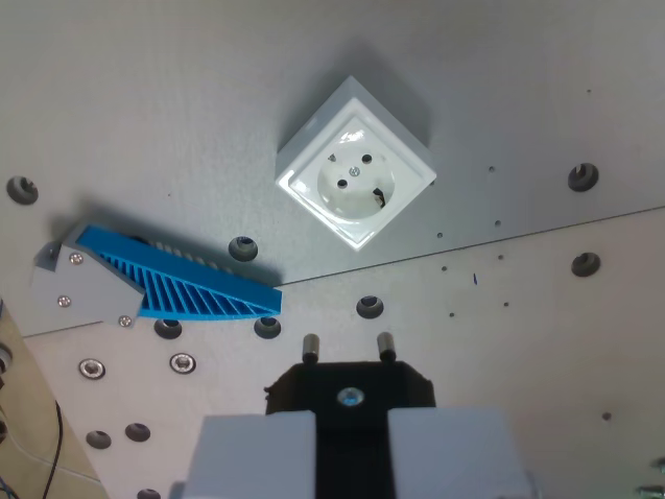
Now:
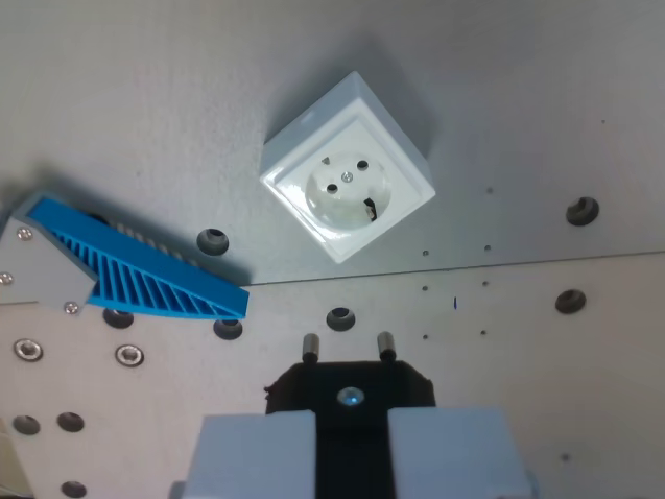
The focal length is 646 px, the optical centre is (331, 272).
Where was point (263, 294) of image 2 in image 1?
[295, 292]
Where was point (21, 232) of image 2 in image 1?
[73, 257]
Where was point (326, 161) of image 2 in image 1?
[332, 158]
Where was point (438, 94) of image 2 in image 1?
[430, 85]
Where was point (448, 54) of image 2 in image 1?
[433, 48]
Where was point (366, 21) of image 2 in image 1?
[354, 29]
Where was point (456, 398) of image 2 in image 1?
[490, 370]
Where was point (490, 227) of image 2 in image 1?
[496, 202]
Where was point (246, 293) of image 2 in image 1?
[279, 292]
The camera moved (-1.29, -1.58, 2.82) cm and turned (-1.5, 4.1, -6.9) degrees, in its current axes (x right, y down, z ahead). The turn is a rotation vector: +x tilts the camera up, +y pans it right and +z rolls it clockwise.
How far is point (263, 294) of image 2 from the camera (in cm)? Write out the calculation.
Same point in image 1: (295, 292)
Lens distortion: small
Without the rotation = (295, 292) rotated by (1.5, -4.1, 6.9) degrees = (247, 268)
Shift in y = 268 - 294 = -26 px
Pixels from centre = 268 - 272 = -4 px
Depth = (focal length * move down - pixels from centre * move ahead) / shift = (646 * (-1.58) - (-4) * 2.82) / (-26) = (-1020.68 - (-11.28)) / (-26) = -1009.4 / (-26) = 38.8 cm
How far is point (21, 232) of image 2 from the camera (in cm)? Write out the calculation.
Same point in image 1: (73, 257)
Lens distortion: small
Without the rotation = (73, 257) rotated by (1.5, -4.1, 6.9) degrees = (22, 205)
Shift in y = 205 - 232 = -27 px
Pixels from centre = 205 - 272 = -67 px
Depth = (focal length * move down - pixels from centre * move ahead) / shift = (646 * (-1.58) - (-67) * 2.82) / (-27) = (-1020.68 - (-188.94)) / (-27) = -831.74 / (-27) = 30.8 cm
